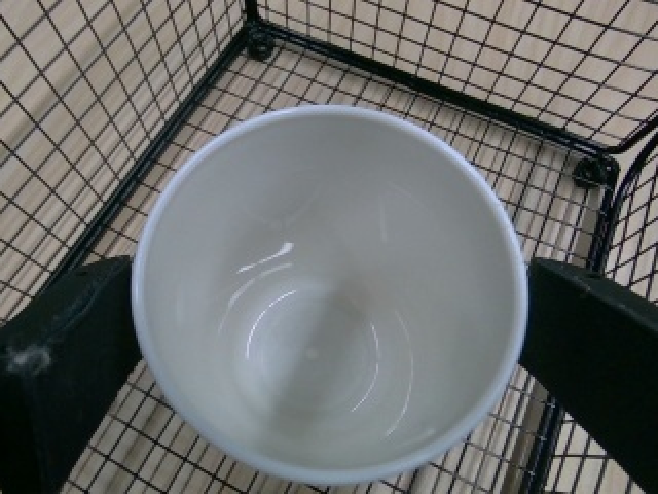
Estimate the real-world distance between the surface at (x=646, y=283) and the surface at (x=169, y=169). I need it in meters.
Somewhere around 0.221 m.
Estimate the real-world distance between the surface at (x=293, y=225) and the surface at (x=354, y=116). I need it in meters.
Somewhere around 0.041 m.
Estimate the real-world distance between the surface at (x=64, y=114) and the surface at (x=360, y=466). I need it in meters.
Somewhere around 0.232 m.
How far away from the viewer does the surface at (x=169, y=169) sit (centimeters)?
The camera is 21.3 cm from the surface at (x=169, y=169).
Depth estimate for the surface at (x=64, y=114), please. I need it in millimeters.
It's 221 mm away.
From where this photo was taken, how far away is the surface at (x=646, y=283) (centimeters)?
20.4 cm from the camera.
